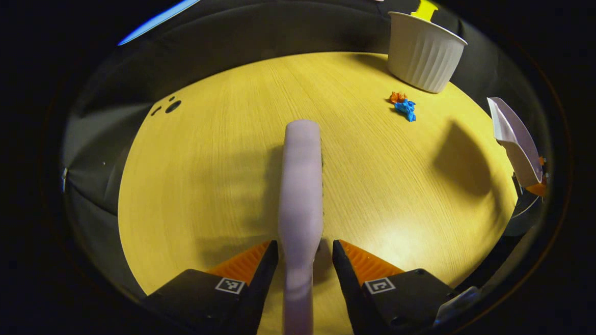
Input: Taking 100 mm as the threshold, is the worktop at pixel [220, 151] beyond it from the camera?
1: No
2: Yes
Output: 2
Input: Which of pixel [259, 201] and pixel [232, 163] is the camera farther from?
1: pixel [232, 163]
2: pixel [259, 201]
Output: 1
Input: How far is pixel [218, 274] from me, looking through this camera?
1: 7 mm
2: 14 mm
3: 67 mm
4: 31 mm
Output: 3
